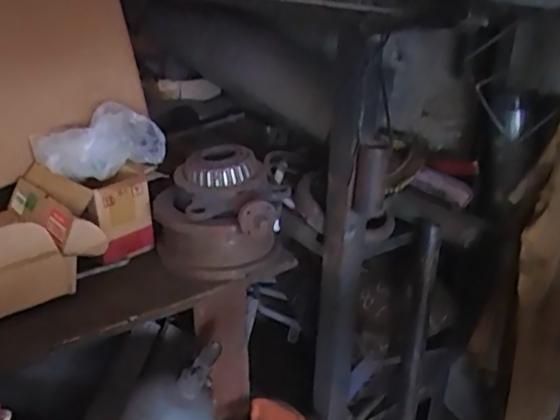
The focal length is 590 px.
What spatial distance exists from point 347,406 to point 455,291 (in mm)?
317

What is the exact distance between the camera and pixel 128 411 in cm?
104.7

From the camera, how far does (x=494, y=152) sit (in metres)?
1.039

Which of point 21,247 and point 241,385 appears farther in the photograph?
point 241,385

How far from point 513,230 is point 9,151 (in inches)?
35.10

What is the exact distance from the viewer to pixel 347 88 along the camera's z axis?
0.950 meters

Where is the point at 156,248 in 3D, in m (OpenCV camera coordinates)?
(-0.218, 0.069, 1.046)

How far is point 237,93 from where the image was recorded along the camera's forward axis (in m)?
1.491

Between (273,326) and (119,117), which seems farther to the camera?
(273,326)

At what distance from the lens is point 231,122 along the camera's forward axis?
1417mm

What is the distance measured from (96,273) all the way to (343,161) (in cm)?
43.5

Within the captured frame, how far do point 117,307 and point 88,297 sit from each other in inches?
1.89

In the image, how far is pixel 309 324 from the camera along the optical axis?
1398 mm

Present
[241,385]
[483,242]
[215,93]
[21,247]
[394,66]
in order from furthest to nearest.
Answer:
1. [215,93]
2. [394,66]
3. [241,385]
4. [483,242]
5. [21,247]

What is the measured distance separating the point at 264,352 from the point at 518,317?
1.965 ft

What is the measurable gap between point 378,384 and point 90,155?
2.470 ft

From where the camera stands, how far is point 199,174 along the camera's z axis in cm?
98.1

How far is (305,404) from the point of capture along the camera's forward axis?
1273 mm

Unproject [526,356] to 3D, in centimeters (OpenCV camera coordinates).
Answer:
(43.2, 25.7, 103.9)

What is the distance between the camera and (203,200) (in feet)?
3.243

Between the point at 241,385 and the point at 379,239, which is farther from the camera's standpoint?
the point at 241,385

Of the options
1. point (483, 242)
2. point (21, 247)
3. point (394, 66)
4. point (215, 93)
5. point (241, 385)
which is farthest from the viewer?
point (215, 93)

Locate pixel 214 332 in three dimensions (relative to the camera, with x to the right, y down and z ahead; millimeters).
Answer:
(-124, 232, 1116)
